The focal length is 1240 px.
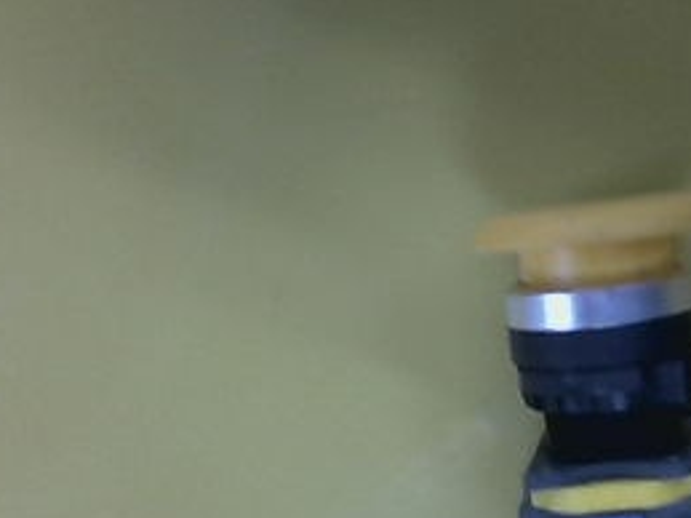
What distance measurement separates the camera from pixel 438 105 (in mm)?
211

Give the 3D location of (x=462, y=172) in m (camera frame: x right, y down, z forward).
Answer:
(0.020, -0.015, 0.210)

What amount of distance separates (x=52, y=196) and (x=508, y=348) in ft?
0.277

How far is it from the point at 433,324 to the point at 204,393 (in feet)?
0.141

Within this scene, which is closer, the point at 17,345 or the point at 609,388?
the point at 609,388

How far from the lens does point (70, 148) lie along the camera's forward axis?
22.7 centimetres

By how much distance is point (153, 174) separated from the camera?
0.734ft

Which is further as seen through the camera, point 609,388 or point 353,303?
point 353,303

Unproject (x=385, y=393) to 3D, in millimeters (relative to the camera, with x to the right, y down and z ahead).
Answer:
(7, 23, 216)

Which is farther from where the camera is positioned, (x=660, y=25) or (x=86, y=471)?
(x=86, y=471)

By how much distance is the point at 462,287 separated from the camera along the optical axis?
0.694ft

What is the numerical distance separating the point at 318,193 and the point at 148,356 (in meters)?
0.043

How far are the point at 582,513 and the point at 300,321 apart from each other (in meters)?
0.064

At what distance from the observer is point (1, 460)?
0.234 metres

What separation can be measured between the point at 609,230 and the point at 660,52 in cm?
3.9

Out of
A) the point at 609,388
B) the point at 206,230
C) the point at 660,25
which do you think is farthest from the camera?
the point at 206,230

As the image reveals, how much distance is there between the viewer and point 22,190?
23.0 cm

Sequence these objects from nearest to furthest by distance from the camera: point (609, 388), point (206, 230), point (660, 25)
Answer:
point (609, 388)
point (660, 25)
point (206, 230)

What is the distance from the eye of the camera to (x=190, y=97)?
221 millimetres

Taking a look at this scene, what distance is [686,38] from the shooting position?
0.656 feet

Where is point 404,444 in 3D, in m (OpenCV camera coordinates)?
(0.010, 0.032, 0.216)

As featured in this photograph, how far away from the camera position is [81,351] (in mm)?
229

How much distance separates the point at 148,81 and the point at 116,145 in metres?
0.013
